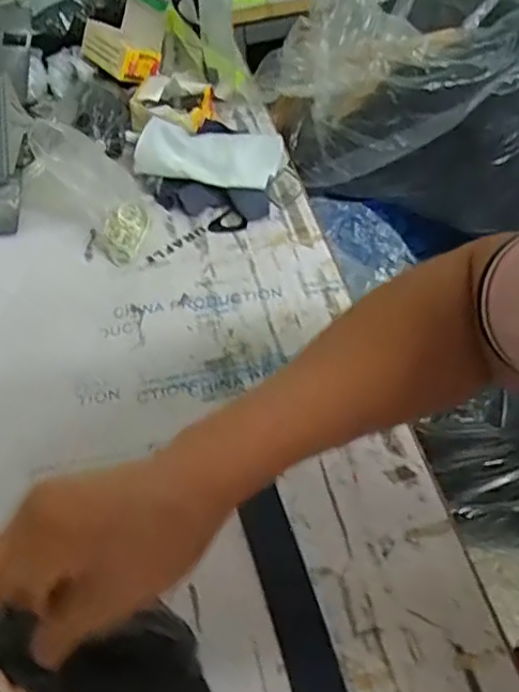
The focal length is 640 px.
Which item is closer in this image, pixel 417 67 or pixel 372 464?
pixel 372 464

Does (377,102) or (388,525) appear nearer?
(388,525)

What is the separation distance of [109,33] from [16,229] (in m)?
0.320

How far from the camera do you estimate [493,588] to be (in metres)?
1.211

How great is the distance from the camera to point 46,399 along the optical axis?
607mm

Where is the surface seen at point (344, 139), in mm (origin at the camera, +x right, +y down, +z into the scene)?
(102, -254, 789)

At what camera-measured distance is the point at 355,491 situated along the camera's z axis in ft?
1.814

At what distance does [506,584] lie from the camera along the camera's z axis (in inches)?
47.95

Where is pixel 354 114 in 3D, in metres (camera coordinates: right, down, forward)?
(0.111, -0.273, 0.759)

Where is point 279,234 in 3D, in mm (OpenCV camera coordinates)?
(22, -128, 732)

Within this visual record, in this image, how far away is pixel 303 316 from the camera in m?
0.654

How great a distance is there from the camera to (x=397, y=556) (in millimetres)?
517

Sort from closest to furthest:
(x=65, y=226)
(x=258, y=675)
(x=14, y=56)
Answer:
(x=258, y=675) → (x=65, y=226) → (x=14, y=56)

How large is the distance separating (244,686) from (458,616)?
16.5 centimetres

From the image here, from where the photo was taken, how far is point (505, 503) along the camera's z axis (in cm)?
111.3

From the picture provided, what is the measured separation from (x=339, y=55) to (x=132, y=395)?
1.664 feet

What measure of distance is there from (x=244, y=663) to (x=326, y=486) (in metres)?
0.154

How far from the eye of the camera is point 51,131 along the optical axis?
0.605 m

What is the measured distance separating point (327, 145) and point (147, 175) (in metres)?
0.233

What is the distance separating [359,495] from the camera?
1.809 feet

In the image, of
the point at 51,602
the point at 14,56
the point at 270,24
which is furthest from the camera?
the point at 270,24

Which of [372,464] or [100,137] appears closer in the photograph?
[372,464]

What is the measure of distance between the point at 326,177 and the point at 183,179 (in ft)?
0.673
